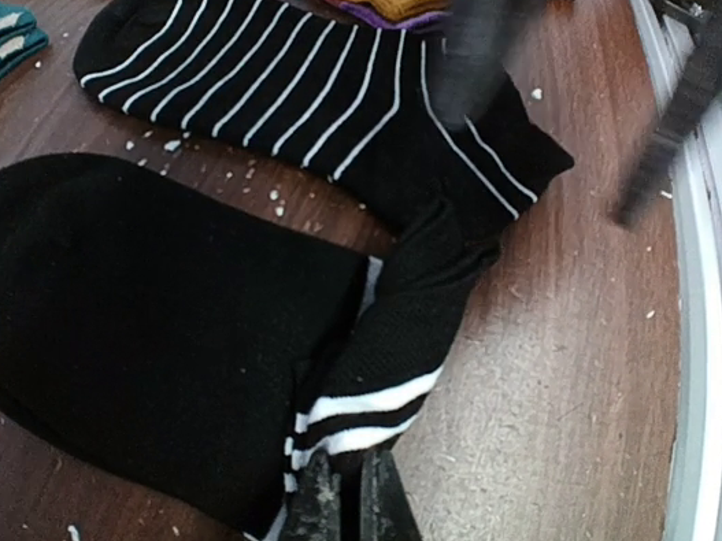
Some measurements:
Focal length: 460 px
If this image were a map with north pointing down, which of the black sock at (x=188, y=343) or the striped sock at (x=200, y=55) would lie further north?
the black sock
With respect to the black sock at (x=188, y=343), does a leftward slide of the gripper in the camera image move it away from it or toward it?
toward it
A gripper starting at the camera moves straight at a fixed speed. Which of the striped sock at (x=200, y=55) or the black sock at (x=188, y=343) takes more time to reach?
the striped sock
